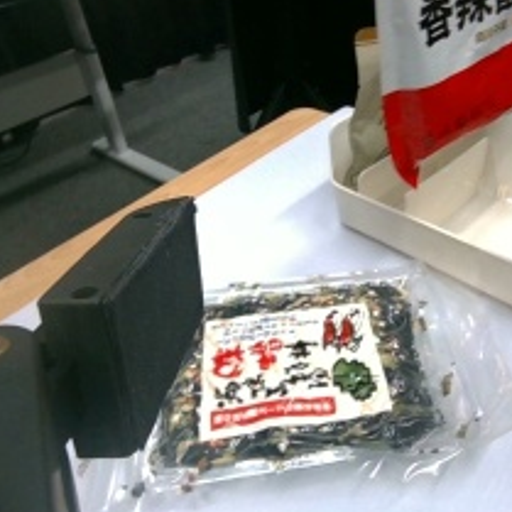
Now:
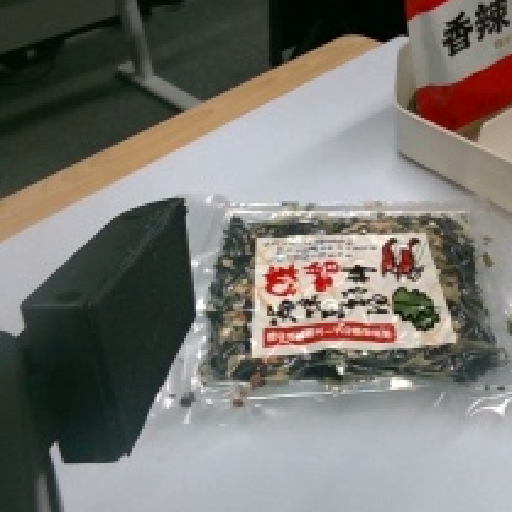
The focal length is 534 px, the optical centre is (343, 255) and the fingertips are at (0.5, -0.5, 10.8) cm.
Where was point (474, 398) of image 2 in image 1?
[409, 463]
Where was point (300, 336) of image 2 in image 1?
[245, 417]
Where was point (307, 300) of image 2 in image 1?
[252, 379]
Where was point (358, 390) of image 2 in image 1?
[300, 465]
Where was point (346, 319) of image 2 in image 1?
[288, 396]
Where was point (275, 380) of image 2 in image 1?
[222, 463]
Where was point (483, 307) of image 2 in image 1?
[419, 371]
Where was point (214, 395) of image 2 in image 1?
[163, 483]
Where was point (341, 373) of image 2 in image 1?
[283, 450]
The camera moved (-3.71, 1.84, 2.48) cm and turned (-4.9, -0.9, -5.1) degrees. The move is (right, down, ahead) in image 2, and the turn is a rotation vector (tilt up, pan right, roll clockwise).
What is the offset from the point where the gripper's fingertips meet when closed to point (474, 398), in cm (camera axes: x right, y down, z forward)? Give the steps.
Same point in image 1: (409, 463)
Lens distortion: small
With the camera's turn undone = (409, 463) rotated by (4.9, 0.9, 5.1) degrees = (399, 418)
Disparity in x = 399 − 474 = -75 px
Pixels from centre = 399 − 343 = 56 px
Depth = (focal length × move right − pixels from centre × move ahead) / disparity = (534 × (-3.71) − 56 × 2.48) / (-75) = (-1981.14 − 138.88) / (-75) = -2120.02 / (-75) = 28.3 cm
Right of the camera = (x − centre x) × depth / focal length = (474 − 343) × 28.3 / 534 = 6.9 cm
Down from the camera = (y − centre y) × depth / focal length = (398 − 255) × 28.3 / 534 = 7.6 cm
From the fingertips = (right, down, depth) − fingertips = (6.9, 7.6, 28.3) − (0.5, -0.5, 10.8) = (6.4, 8.1, 17.5) cm
Would the fingertips close on that exact spot? no
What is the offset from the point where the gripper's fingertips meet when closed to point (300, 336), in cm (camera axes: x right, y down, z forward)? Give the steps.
Same point in image 1: (245, 417)
Lens distortion: small
With the camera's turn undone = (245, 417) rotated by (4.9, 0.9, 5.1) degrees = (244, 359)
Disparity in x = 244 − 300 = -56 px
Pixels from centre = 244 − 343 = -99 px
Depth = (focal length × move right − pixels from centre × move ahead) / disparity = (534 × (-3.71) − (-99) × 2.48) / (-56) = (-1981.14 − (-245.52)) / (-56) = -1735.62 / (-56) = 31.0 cm
Right of the camera = (x − centre x) × depth / focal length = (300 − 343) × 31.0 / 534 = -2.5 cm
Down from the camera = (y − centre y) × depth / focal length = (336 − 255) × 31.0 / 534 = 4.7 cm
From the fingertips = (right, down, depth) − fingertips = (-2.5, 4.7, 31.0) − (0.5, -0.5, 10.8) = (-3.0, 5.2, 20.2) cm
Would the fingertips close on that exact spot? no
